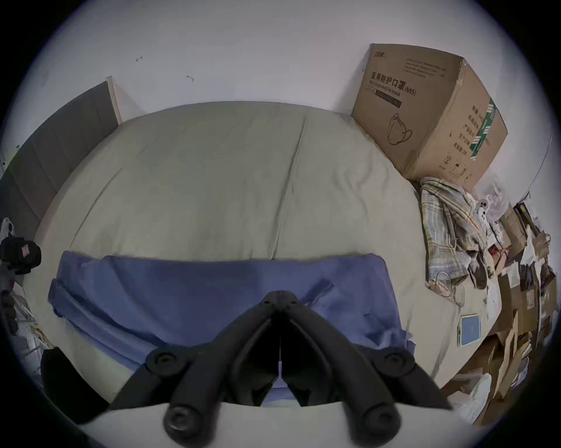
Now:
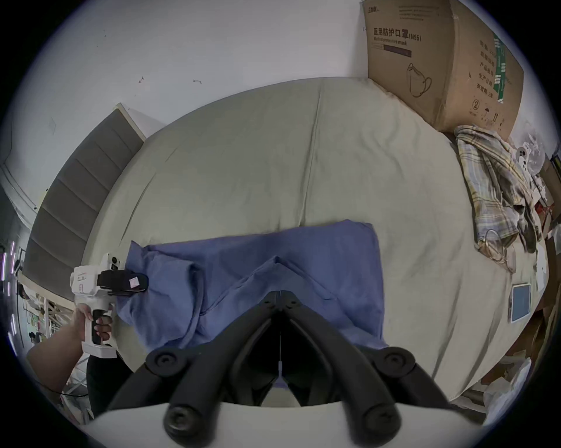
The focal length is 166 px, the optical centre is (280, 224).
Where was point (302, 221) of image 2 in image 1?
[274, 253]
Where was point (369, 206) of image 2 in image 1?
[336, 245]
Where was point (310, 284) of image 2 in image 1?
hidden
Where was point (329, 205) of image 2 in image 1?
[300, 240]
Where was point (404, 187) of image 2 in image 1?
[369, 230]
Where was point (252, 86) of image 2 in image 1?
[239, 98]
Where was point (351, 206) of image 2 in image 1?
[319, 243]
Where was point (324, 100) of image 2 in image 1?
[306, 130]
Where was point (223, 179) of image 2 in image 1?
[195, 192]
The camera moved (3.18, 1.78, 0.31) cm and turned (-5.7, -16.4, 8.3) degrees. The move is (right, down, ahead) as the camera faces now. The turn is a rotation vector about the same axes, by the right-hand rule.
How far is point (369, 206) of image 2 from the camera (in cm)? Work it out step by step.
Match in image 1: (336, 245)
Lens distortion: too large to triangulate
Estimated depth ≈ 22.2 cm
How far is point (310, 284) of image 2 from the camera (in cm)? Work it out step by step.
Match in image 1: hidden, so can't triangulate
Estimated depth ≈ 18.9 cm
